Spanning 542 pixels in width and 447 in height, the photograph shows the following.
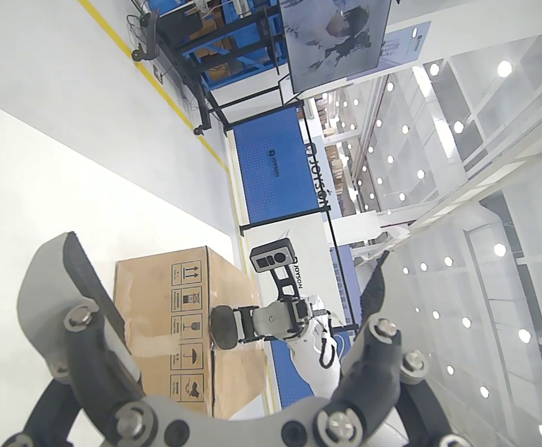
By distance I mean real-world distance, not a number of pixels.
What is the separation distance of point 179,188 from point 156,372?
190.1 centimetres

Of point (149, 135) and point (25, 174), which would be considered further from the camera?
point (149, 135)

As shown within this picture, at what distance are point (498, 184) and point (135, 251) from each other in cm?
535.6

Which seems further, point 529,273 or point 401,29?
point 529,273

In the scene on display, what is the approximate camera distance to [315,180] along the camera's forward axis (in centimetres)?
357.0

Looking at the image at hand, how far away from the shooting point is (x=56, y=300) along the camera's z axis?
2.83 inches

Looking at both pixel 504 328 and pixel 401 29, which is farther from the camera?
pixel 504 328

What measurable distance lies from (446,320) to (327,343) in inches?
251.99

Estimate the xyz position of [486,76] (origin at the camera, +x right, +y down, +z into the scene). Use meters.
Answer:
(2.999, -2.050, 4.055)

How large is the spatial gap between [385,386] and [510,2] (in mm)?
4098

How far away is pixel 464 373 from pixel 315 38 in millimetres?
6246

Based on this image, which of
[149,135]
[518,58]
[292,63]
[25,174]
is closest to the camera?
[25,174]

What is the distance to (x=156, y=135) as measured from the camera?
191.5cm

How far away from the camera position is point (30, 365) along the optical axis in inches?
9.83

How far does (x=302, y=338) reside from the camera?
457mm

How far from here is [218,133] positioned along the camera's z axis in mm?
3578

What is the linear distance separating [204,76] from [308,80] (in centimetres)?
109.9

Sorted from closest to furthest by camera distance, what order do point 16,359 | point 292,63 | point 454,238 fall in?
point 16,359
point 292,63
point 454,238

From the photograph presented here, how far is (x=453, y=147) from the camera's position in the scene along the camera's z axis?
4.70 metres

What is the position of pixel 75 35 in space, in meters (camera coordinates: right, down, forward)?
(-0.991, -0.971, 1.297)

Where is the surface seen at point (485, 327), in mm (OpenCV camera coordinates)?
(3612, 1744, 4723)

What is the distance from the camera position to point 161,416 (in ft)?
0.18

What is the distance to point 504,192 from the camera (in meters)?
4.28
